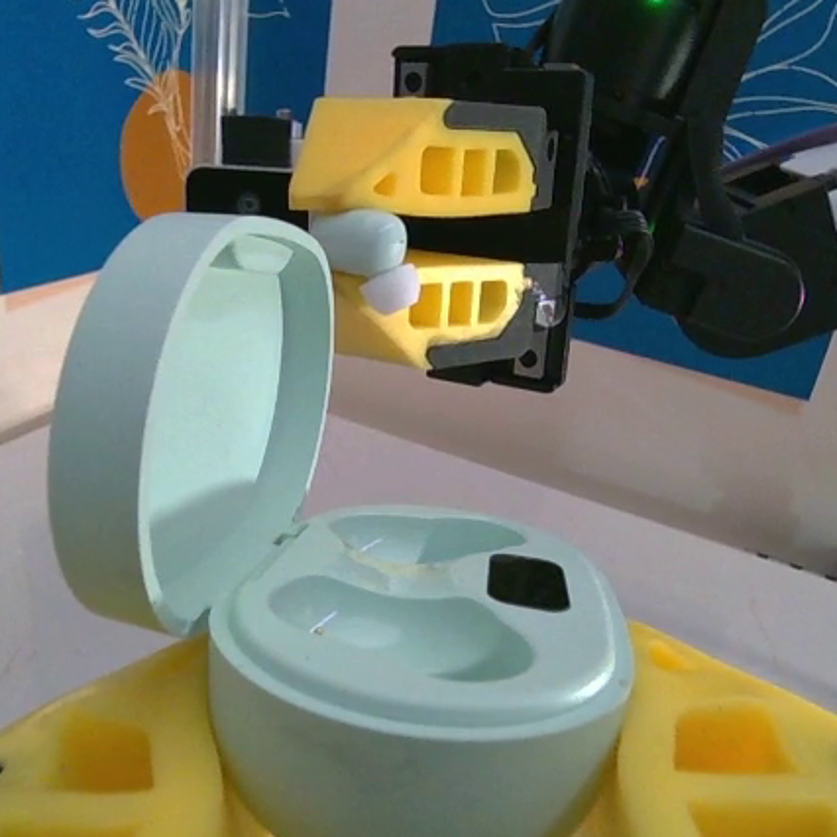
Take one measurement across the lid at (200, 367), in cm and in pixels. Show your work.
Real span: about 5.0 cm
Endpoints: (137, 622), (239, 216)
Apparent span = sqrt((239 - 137)^2 + (622 - 216)^2) = 419 px
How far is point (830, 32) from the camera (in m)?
0.611
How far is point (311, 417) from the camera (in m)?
0.137
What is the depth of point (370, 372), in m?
0.881
